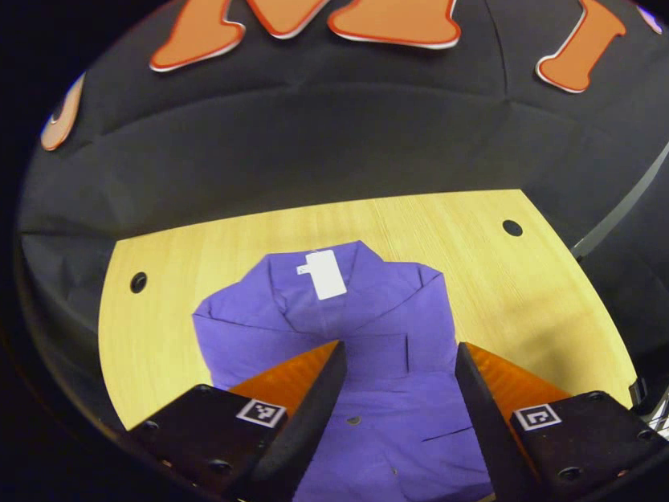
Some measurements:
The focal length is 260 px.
From the viewpoint of this photo, the purple polo shirt located at (369, 338) is 36.9 cm away.
The camera is separated from the white tag located at (326, 273) by 45.3 cm.
Point (442, 59) appears at a camera distance of 22.5 cm.
From the lens, point (367, 278) is about 44.0 cm away.
Of point (539, 168) and point (613, 304), the shallower in depth is point (539, 168).
The estimated depth of point (257, 222) from the camera is 54.8 cm.
The depth of point (260, 249) is 50.4 cm.
Relative to the camera, point (438, 229) sits at a depth of 51.2 cm.
